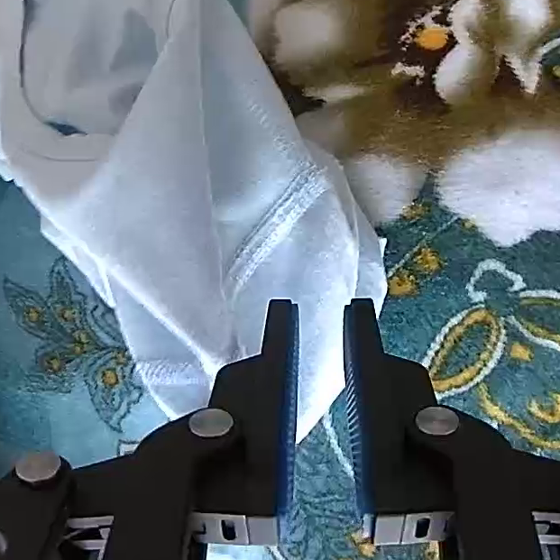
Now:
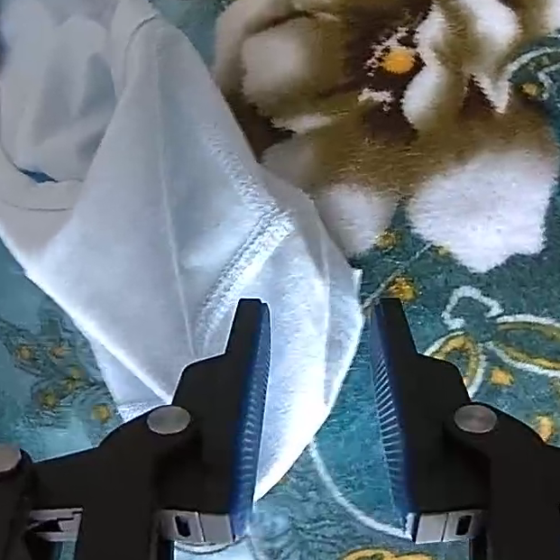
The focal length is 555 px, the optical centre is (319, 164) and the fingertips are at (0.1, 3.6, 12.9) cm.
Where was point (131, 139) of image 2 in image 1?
[171, 89]
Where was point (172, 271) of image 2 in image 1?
[208, 220]
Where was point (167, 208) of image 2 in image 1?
[205, 159]
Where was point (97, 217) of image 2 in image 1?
[131, 164]
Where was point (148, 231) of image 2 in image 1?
[185, 179]
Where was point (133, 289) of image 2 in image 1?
[162, 239]
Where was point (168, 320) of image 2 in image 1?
[195, 272]
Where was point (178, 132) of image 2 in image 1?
[216, 87]
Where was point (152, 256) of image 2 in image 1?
[188, 204]
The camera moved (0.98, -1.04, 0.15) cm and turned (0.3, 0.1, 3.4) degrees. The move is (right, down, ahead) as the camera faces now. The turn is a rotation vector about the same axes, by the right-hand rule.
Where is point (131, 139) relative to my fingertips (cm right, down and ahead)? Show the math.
Same point in image 1: (171, 89)
Lens distortion: small
Corrected for the turn = (171, 89) rotated by (-0.3, -0.1, -3.4) degrees = (166, 101)
Shift in y = 101 - 139 = -38 px
Pixels from centre = 101 - 164 = -63 px
Depth = (focal length · move down - pixels from centre · move ahead) / shift = (555 · (-1.04) - (-63) · 0.15) / (-38) = (-577.2 - (-9.45)) / (-38) = -567.75 / (-38) = 14.9 cm
Right of the camera ≈ -5.3 cm
Down from the camera ≈ -0.7 cm
Offset = (right, down, depth) - fingertips = (-5.3, -0.7, 14.9) - (0.1, 3.6, 12.9) = (-5.4, -4.3, 2.0) cm
Would closing now pinch that exact spot? no
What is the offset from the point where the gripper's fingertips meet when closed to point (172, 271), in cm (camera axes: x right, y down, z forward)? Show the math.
Same point in image 1: (208, 220)
Lens distortion: too large to triangulate
Depth by eye ≈ 14.1 cm
Right of the camera ≈ -3.9 cm
Down from the camera ≈ 2.8 cm
Offset = (right, down, depth) - fingertips = (-3.9, 2.8, 14.1) - (0.1, 3.6, 12.9) = (-4.0, -0.8, 1.2) cm
Would closing now pinch that exact spot? maybe
